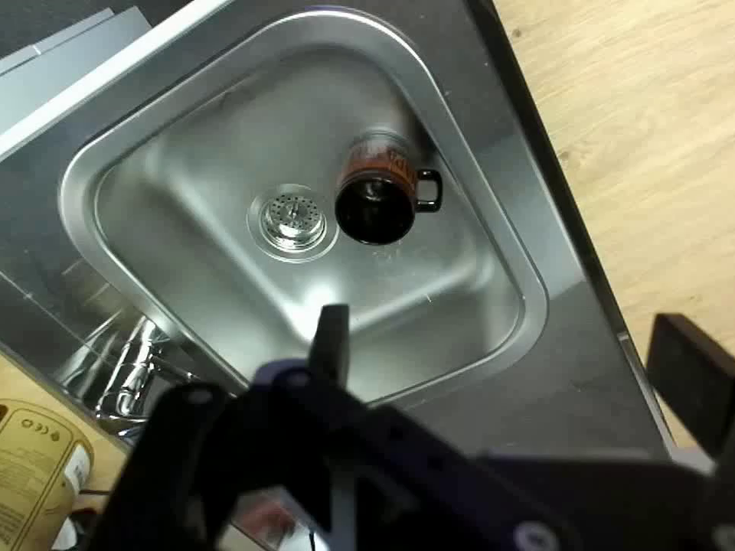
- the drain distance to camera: 73.4 cm
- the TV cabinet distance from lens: not found
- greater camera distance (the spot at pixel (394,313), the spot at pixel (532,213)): the spot at pixel (394,313)
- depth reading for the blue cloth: no blue cloth in this image
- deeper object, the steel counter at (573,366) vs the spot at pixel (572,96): the steel counter at (573,366)
